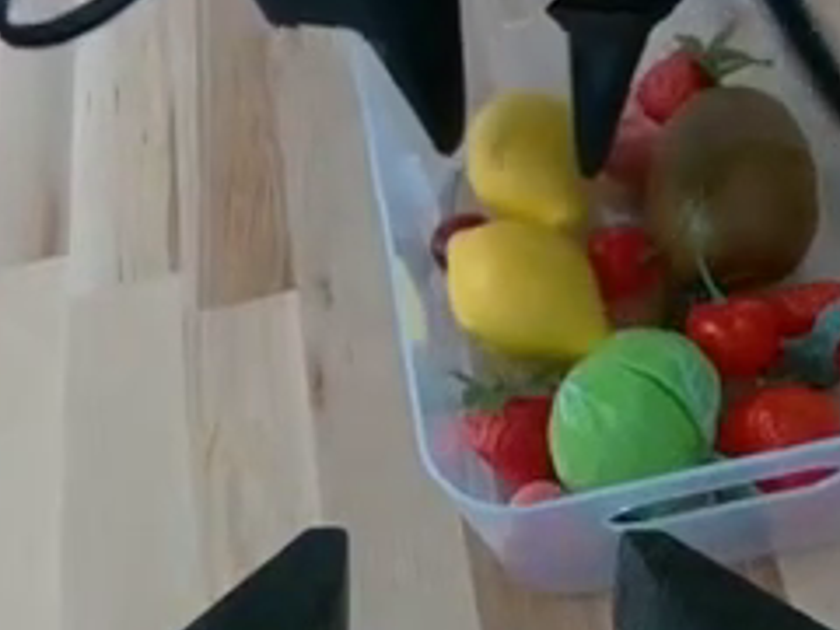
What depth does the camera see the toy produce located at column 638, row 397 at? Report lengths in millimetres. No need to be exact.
Roughly 303 millimetres
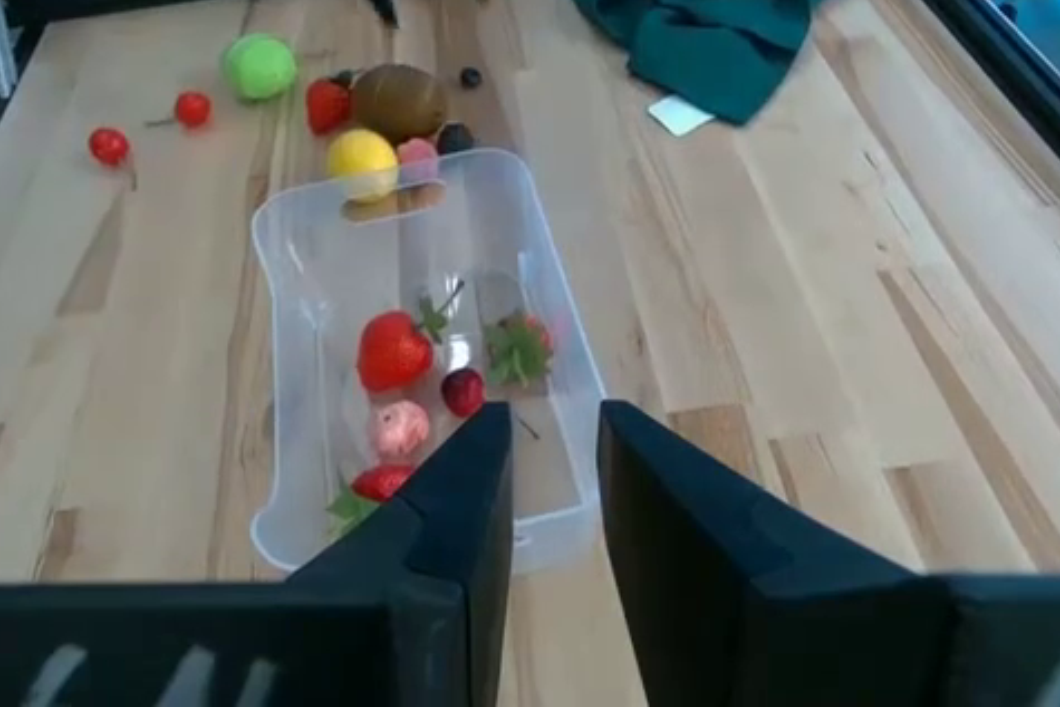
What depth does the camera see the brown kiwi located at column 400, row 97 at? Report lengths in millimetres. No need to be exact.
Roughly 478 millimetres
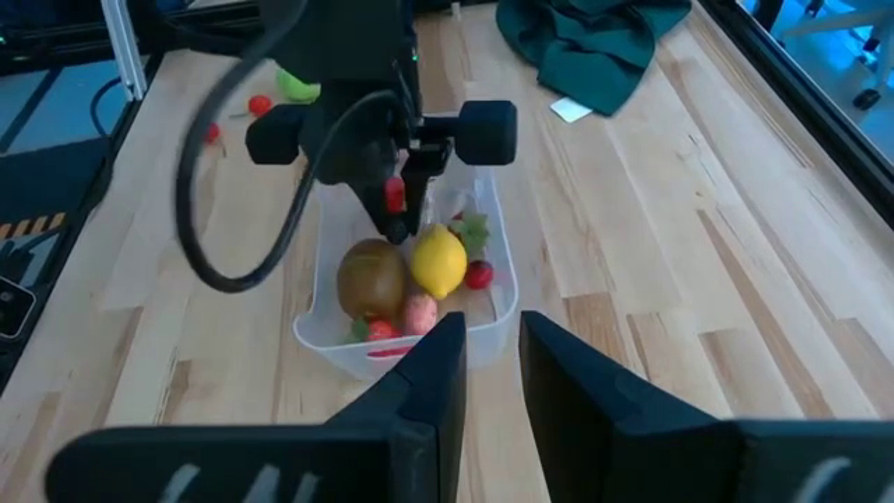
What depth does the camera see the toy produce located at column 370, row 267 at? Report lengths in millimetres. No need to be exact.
Roughly 326 millimetres
